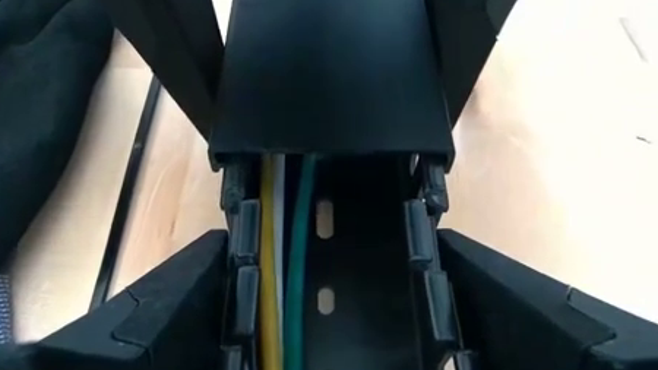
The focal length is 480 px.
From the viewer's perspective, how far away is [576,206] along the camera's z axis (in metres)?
0.151

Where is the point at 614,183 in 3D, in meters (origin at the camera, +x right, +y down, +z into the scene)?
(0.090, -0.001, 0.156)

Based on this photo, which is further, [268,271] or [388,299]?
[388,299]

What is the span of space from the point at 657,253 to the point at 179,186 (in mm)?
144

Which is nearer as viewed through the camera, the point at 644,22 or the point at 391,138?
the point at 391,138

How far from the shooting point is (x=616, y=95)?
0.572 ft

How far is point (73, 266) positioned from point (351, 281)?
0.259 ft

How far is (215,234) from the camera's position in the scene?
0.320 feet

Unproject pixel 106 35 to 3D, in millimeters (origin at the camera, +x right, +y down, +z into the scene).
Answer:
(-83, -55, 167)

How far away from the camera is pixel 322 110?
0.098 m

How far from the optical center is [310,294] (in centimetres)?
11.8

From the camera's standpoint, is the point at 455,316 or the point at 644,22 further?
the point at 644,22

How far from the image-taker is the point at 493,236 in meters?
0.145

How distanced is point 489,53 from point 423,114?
0.95 inches

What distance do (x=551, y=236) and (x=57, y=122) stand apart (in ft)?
0.507

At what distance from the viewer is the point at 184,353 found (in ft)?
0.237

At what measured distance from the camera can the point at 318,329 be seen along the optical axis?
115 millimetres

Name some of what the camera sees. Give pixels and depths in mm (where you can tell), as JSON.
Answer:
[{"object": "cables", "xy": [296, 275]}, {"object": "flat black cover", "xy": [328, 32], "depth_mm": 107}]
